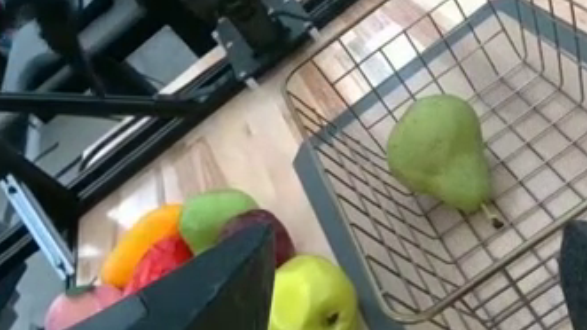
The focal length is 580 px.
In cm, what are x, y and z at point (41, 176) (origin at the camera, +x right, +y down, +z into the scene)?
(-33.4, 1.5, 82.7)

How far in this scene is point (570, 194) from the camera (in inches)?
15.44

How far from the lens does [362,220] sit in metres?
0.50

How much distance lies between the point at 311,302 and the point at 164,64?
0.91 meters

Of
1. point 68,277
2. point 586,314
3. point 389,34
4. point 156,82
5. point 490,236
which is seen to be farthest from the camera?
point 156,82

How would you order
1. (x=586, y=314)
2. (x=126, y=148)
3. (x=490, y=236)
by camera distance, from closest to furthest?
(x=586, y=314) → (x=490, y=236) → (x=126, y=148)

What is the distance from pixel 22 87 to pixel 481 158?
3.363 feet

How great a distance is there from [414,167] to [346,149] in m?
0.16

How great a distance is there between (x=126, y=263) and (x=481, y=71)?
394 millimetres

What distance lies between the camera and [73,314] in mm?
555

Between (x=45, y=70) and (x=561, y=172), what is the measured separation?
1041 millimetres

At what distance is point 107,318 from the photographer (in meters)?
0.07

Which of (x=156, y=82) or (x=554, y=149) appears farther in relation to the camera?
(x=156, y=82)

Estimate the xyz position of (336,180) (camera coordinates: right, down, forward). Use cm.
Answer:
(4.3, 1.5, 55.9)

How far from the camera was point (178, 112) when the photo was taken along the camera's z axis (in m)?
0.82

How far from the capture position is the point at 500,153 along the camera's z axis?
0.46m

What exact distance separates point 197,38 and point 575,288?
3.799 ft

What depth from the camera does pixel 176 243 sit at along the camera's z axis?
566mm

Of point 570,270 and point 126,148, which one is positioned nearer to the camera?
point 570,270

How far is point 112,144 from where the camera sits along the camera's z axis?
0.92 m

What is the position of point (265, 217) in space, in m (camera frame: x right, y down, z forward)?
(-0.023, 0.047, 0.523)

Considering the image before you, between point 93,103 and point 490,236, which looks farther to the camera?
point 93,103

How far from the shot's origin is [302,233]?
0.54 m
